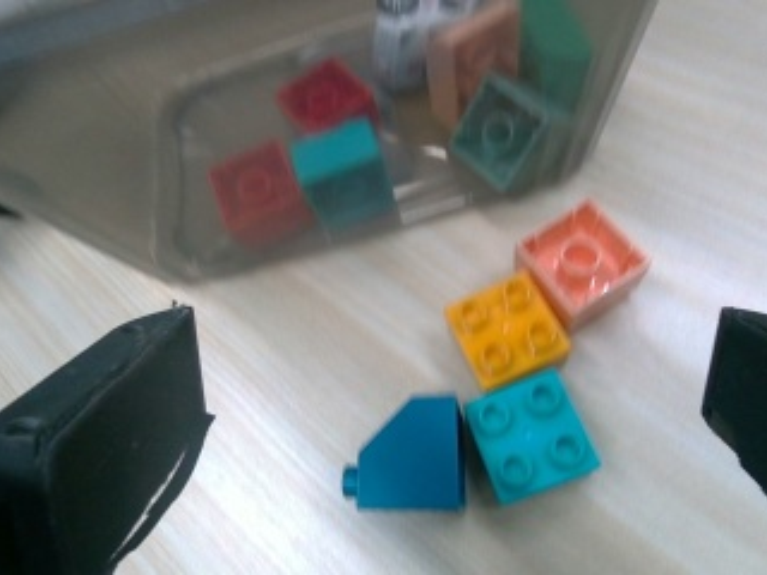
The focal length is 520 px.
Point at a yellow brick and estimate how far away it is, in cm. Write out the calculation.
Pixel: (504, 327)
Endpoints: (463, 354), (553, 309)
Apparent size = √((553 - 463)² + (354 - 309)²) = 101 px
Real size ≈ 3.3 cm
Distance = focal length × real size / apparent size = 520 × 3.3 / 101 = 17.0 cm
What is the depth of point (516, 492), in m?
0.152
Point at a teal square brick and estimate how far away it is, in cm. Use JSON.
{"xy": [528, 432], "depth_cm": 15.7}
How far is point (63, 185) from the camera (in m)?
0.140
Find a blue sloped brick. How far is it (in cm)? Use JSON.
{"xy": [415, 458], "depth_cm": 14.8}
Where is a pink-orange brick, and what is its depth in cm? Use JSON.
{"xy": [581, 262], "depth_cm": 17.7}
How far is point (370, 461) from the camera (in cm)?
15.0
